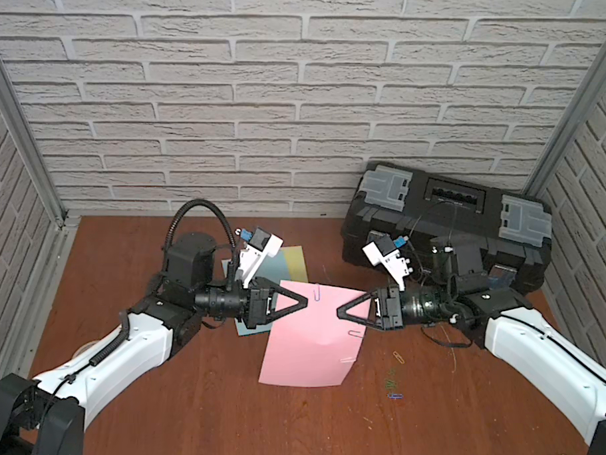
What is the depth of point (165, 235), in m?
0.651
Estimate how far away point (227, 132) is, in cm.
109.3
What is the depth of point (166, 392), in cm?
93.6
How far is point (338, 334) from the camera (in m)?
0.768
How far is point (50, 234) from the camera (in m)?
1.245
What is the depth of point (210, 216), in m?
0.698
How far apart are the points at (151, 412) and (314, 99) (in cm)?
71.2
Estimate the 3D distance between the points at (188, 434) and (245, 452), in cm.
11.0
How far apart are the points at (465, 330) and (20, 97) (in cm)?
96.9
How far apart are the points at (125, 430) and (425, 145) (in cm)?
88.4
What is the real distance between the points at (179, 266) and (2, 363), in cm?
61.0
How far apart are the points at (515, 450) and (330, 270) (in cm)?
50.9
